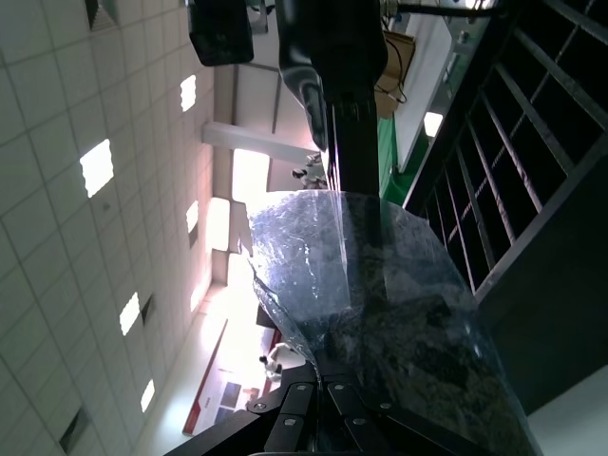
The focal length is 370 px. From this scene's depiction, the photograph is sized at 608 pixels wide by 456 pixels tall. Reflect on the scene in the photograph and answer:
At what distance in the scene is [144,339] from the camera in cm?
686.6

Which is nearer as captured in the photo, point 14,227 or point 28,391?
point 14,227

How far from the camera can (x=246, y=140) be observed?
25.483ft

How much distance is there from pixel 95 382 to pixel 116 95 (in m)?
4.077

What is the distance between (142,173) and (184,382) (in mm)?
5194

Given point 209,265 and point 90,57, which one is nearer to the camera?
point 90,57

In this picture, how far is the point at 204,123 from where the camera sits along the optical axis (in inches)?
307.62

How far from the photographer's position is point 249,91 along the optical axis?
7.893m

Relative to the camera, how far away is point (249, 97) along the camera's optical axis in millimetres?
7970

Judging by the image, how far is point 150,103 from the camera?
5493 mm

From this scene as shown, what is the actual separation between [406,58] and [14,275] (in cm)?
396.2

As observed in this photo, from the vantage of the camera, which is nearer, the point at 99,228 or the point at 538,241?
the point at 538,241

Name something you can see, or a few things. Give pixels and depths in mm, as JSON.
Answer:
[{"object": "black container", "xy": [531, 190], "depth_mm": 324}]

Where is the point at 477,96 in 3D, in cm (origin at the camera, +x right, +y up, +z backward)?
(23.5, 17.4, -49.4)

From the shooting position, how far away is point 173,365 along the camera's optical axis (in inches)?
341.52

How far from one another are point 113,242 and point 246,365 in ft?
16.286

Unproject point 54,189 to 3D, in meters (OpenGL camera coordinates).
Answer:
(-2.609, 0.390, -3.901)

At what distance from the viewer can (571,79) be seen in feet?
1.017
